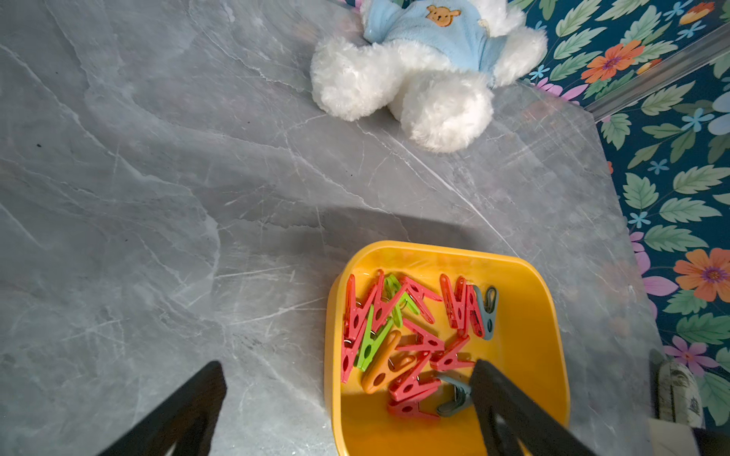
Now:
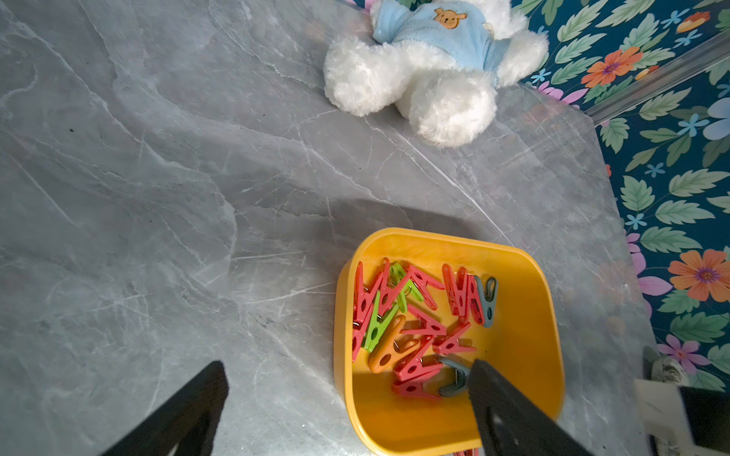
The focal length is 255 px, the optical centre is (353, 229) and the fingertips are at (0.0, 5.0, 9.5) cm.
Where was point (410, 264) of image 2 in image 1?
[405, 275]
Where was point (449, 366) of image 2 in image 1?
[448, 382]
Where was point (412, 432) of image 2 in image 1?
[406, 454]
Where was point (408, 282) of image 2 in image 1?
[404, 294]
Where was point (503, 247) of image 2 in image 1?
[504, 258]
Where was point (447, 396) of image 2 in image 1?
[446, 415]
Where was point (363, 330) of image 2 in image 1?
[356, 348]
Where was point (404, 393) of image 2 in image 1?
[399, 414]
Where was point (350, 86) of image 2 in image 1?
[338, 90]
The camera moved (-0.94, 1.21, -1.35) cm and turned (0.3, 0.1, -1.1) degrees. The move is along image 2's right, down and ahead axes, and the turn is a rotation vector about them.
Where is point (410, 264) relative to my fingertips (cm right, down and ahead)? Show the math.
Match in image 1: (405, 275)
Lens distortion: small
Without the rotation = (405, 275) rotated by (-0.3, -0.1, 1.1) degrees = (404, 277)
Disparity in y = 277 - 264 = 13 px
Pixels from centre = 277 - 229 = 48 px
Depth = (focal length · move down - pixels from centre · move ahead) / disparity = (255 · 1.21 - 48 · (-1.35)) / 13 = (308.55 - (-64.8)) / 13 = 373.35 / 13 = 28.7 cm
Right of the camera ≈ 6.4 cm
Down from the camera ≈ 3.7 cm
Offset = (right, down, depth) - fingertips = (6.4, 3.7, 28.7) - (0.0, 5.0, 9.5) = (6.4, -1.3, 19.2) cm
Between the fingers? no
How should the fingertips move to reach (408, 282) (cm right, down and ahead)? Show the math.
Match in image 1: (404, 294)
Lens distortion: small
Without the rotation = (404, 294) rotated by (-0.3, -0.1, 1.1) degrees = (402, 296)
Disparity in y = 296 - 282 = 14 px
Pixels from centre = 296 - 229 = 67 px
Depth = (focal length · move down - pixels from centre · move ahead) / disparity = (255 · 1.21 - 67 · (-1.35)) / 14 = (308.55 - (-90.45)) / 14 = 399 / 14 = 28.5 cm
Right of the camera ≈ 6.2 cm
Down from the camera ≈ 5.6 cm
Offset = (right, down, depth) - fingertips = (6.2, 5.6, 28.5) - (0.0, 5.0, 9.5) = (6.2, 0.6, 19.0) cm
Between the fingers? no
